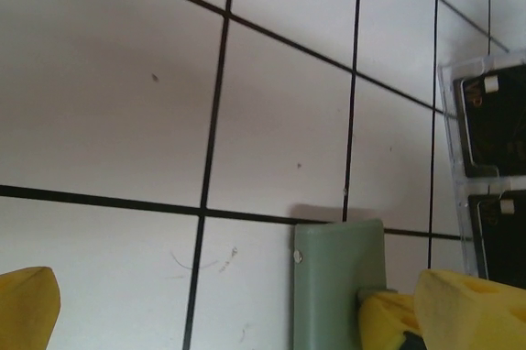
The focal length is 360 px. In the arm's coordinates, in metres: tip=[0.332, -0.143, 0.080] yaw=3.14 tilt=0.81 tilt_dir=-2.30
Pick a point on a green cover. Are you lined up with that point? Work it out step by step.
Green cover: at (339, 259)
Where the gripper would land, going straight down: (138, 251)
Error right in the picture: about 0.108 m
Error up in the picture: about -0.013 m
Picture right, in the arm's axes = (cos(yaw), sin(yaw)) = (cos(3.14), sin(3.14)) = (-1.000, 0.002)
Picture up, in the arm's axes = (-sin(yaw), cos(yaw)) = (-0.002, -1.000)
Move = error right * picture right + error up * picture up = 0.108 * (-1.000, 0.002) + (-0.013) * (-0.002, -1.000) = (-0.108, 0.013) m
Target = tip + move = (0.332, -0.143) + (-0.108, 0.013) = (0.224, -0.130) m
Distance to move = sqrt((-0.108)^2 + 0.013^2) = 0.109 m
Lined up (within 0.02 m)? 0.109 >= 0.02, so no
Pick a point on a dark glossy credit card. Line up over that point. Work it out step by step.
Dark glossy credit card: at (490, 99)
Where the gripper would land, going straight down: (138, 251)
Error right in the picture: about 0.275 m
Error up in the picture: about 0.098 m
Picture right, in the arm's axes = (cos(yaw), sin(yaw)) = (cos(3.14), sin(3.14)) = (-1.000, 0.002)
Picture up, in the arm's axes = (-sin(yaw), cos(yaw)) = (-0.002, -1.000)
Move = error right * picture right + error up * picture up = 0.275 * (-1.000, 0.002) + 0.098 * (-0.002, -1.000) = (-0.275, -0.097) m
Target = tip + move = (0.332, -0.143) + (-0.275, -0.097) = (0.057, -0.240) m
Distance to move = sqrt((-0.275)^2 + (-0.097)^2) = 0.292 m
Lined up to begin with (within 0.02 m)? 0.292 >= 0.02, so no
